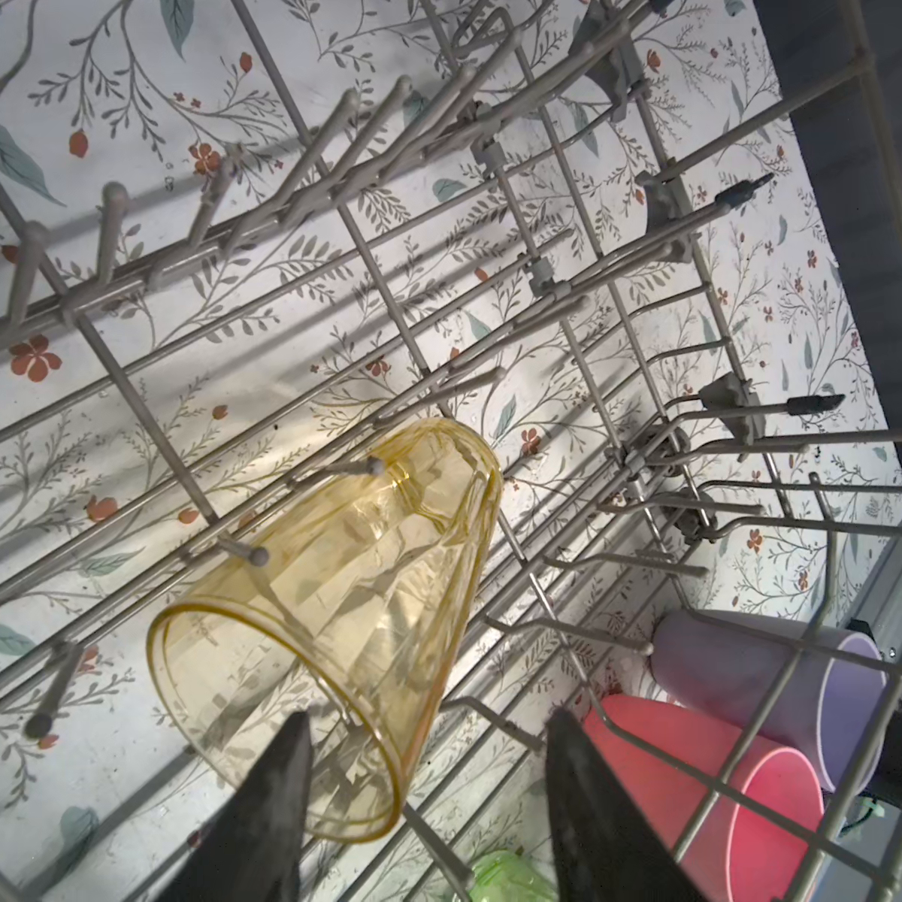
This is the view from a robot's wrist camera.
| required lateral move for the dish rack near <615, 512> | Right. |
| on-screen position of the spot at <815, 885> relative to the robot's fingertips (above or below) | Below. |
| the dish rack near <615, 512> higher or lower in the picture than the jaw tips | Higher. |
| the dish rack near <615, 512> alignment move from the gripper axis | 11.7 centimeters right, then 8.5 centimeters down. |
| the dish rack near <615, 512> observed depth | 31.3 centimeters. |
